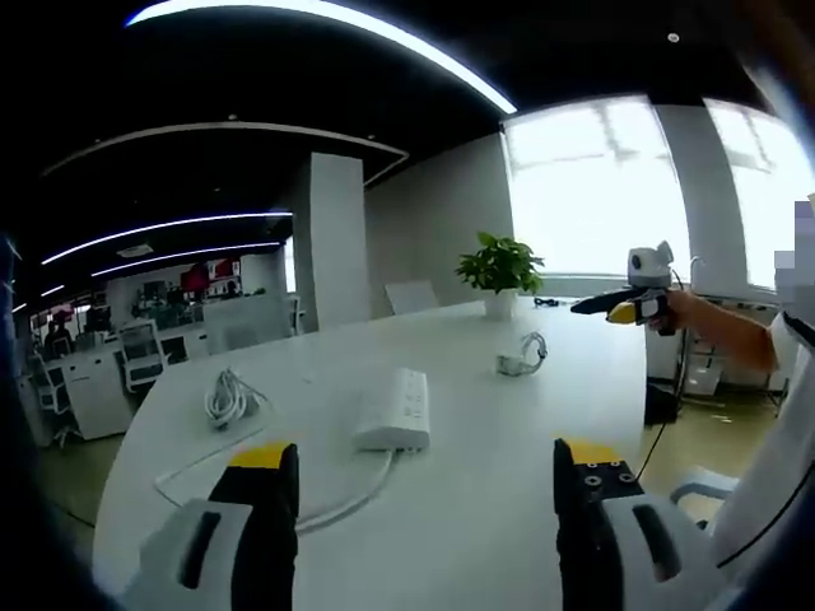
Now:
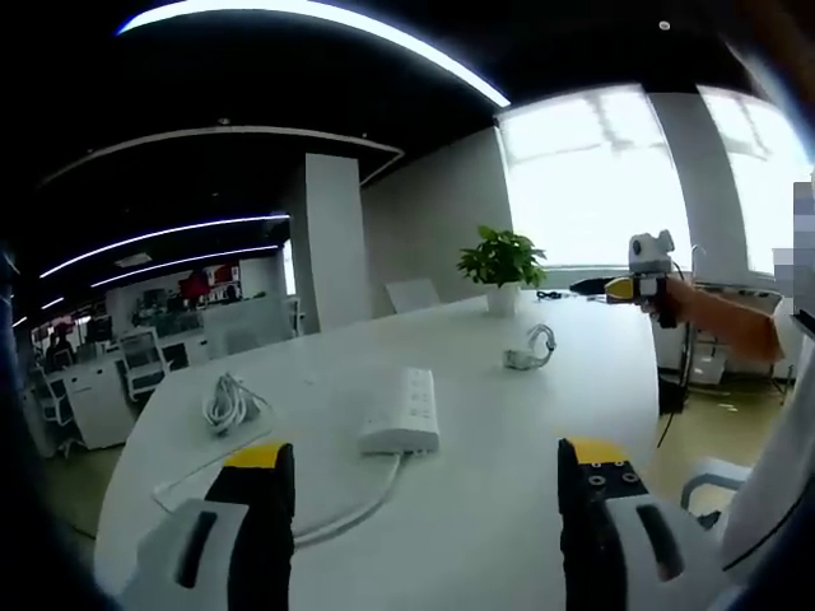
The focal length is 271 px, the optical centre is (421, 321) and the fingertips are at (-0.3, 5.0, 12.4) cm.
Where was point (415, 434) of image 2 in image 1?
[407, 433]
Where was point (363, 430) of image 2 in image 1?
[358, 428]
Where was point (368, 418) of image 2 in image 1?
[363, 416]
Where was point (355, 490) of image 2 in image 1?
[349, 484]
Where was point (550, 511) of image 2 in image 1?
[545, 511]
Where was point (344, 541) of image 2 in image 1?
[336, 531]
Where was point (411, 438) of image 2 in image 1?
[403, 436]
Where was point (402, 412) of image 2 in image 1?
[396, 411]
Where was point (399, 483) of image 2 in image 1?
[391, 478]
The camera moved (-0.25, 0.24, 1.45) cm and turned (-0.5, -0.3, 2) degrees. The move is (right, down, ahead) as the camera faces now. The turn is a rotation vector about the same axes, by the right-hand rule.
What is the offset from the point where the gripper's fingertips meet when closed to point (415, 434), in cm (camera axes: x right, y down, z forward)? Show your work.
Match in image 1: (407, 433)
Lens distortion: small
Without the rotation = (407, 433) rotated by (0.5, 0.3, -2) degrees = (412, 431)
Shift in x = 412 - 415 = -3 px, too small to triangulate
Estimated depth ≈ 28.3 cm
Right of the camera ≈ -0.7 cm
Down from the camera ≈ 12.6 cm
From the fingertips = (right, down, depth) - fingertips = (-0.7, 12.6, 28.3) - (-0.3, 5.0, 12.4) = (-0.4, 7.6, 15.9) cm
Between the fingers? no
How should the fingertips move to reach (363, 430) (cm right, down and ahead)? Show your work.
Match in image 1: (358, 428)
Lens distortion: small
Without the rotation = (358, 428) rotated by (0.5, 0.3, -2) degrees = (363, 427)
Shift in y = 427 - 430 = -3 px, too small to triangulate
Estimated depth ≈ 29.4 cm
Right of the camera ≈ -6.8 cm
Down from the camera ≈ 12.8 cm
From the fingertips = (right, down, depth) - fingertips = (-6.8, 12.8, 29.4) - (-0.3, 5.0, 12.4) = (-6.5, 7.8, 17.0) cm
Between the fingers? no
